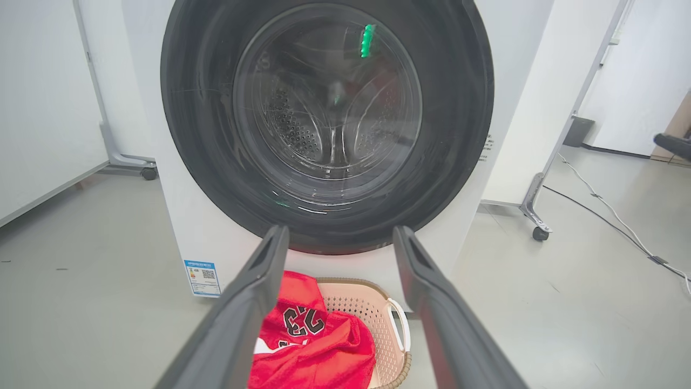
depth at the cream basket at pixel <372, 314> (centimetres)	56.7
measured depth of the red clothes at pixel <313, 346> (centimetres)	48.1
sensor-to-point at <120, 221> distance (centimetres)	87.7
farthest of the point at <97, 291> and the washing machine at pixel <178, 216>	point at <97, 291>
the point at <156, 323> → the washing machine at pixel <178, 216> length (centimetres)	27.1
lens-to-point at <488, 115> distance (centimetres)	37.4
